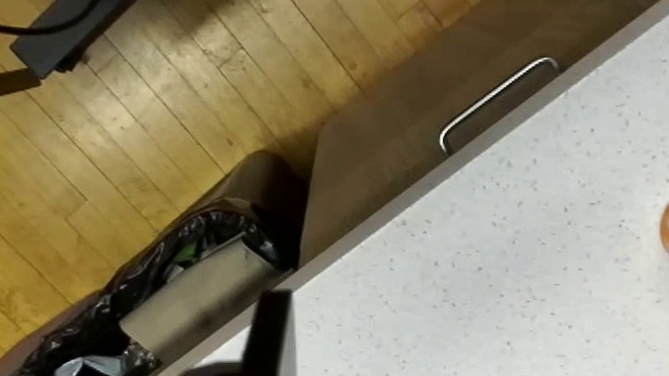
Ranking point (56, 35) and point (527, 227) by depth, the farther comes out as point (56, 35).
Measured from the camera, point (588, 99) is 43 cm away.
The z-distance from the camera to point (359, 188) is 73 cm.
Between point (588, 99) and point (56, 35), the distance is 97 cm.
Taking depth into account, point (359, 188) and point (527, 227) are 30 cm apart.
